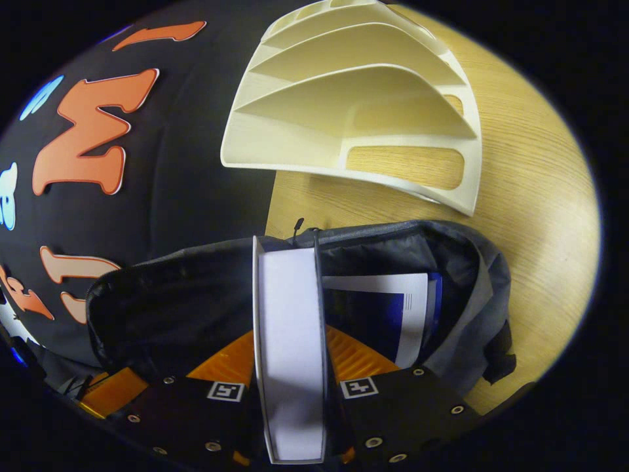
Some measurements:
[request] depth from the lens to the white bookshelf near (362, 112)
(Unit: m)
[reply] 0.192 m
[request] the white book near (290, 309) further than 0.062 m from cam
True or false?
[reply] true
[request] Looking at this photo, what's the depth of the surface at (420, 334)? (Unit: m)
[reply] 0.149 m
